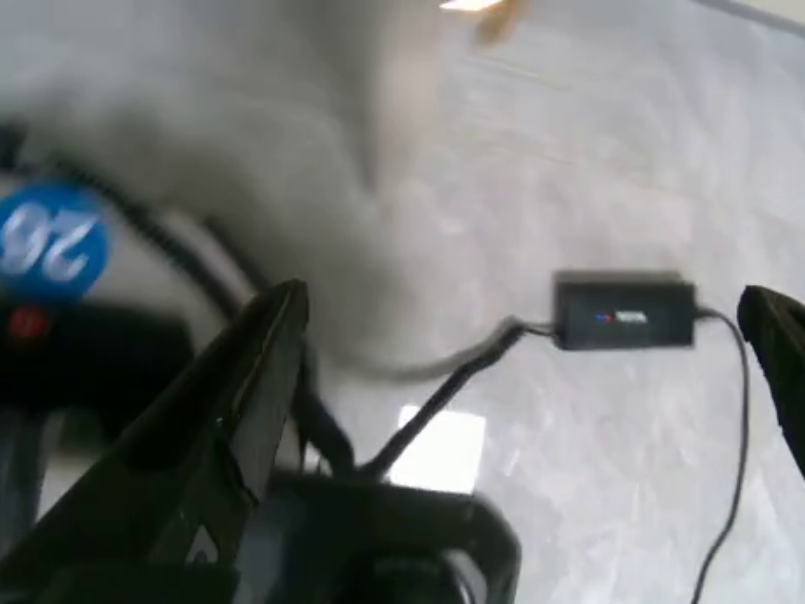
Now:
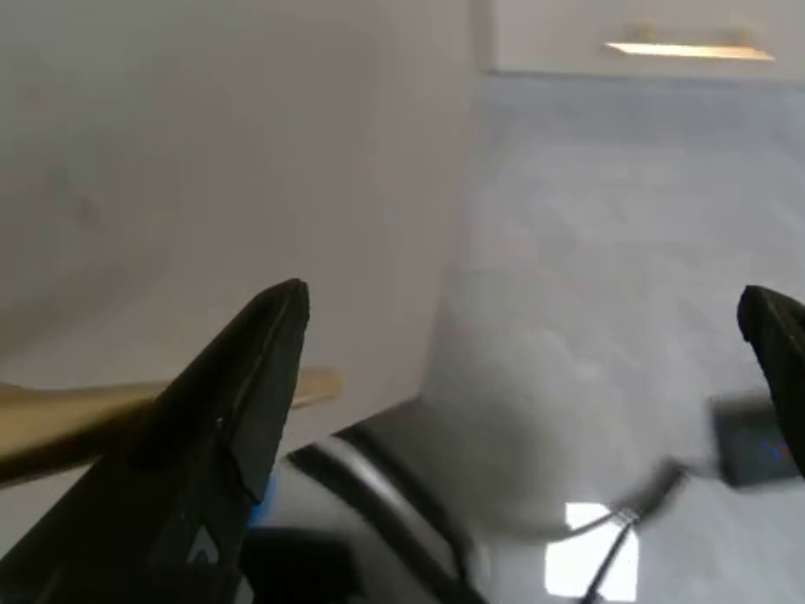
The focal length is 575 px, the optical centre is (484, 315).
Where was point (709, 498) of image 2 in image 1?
[538, 352]
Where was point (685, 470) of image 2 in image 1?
[524, 328]
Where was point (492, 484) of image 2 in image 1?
[343, 319]
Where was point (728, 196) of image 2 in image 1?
[605, 84]
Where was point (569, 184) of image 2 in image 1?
[460, 39]
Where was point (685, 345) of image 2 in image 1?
[543, 216]
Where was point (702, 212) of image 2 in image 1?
[580, 94]
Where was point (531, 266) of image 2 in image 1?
[410, 114]
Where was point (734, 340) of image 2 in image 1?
[588, 221]
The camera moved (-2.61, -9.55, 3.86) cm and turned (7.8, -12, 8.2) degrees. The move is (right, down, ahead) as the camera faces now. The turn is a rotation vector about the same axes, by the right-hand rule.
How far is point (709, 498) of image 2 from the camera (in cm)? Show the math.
Same point in image 1: (538, 352)
Lens distortion: small
With the camera's turn undone = (538, 352) rotated by (-7.8, 12, -8.2) degrees = (677, 418)
Disparity in y = 418 - 498 = -80 px
Pixels from centre = 418 - 315 = 103 px
Depth = (focal length * move down - pixels from centre * move ahead) / disparity = (575 * (-9.55) - 103 * 3.86) / (-80) = (-5491.25 - 397.58) / (-80) = -5888.83 / (-80) = 73.6 cm
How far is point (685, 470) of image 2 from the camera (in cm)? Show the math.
Same point in image 1: (524, 328)
Lens distortion: small
With the camera's turn undone = (524, 328) rotated by (-7.8, 12, -8.2) degrees = (657, 394)
Disparity in y = 394 - 470 = -76 px
Pixels from centre = 394 - 315 = 79 px
Depth = (focal length * move down - pixels from centre * move ahead) / disparity = (575 * (-9.55) - 79 * 3.86) / (-76) = (-5491.25 - 304.94) / (-76) = -5796.19 / (-76) = 76.3 cm
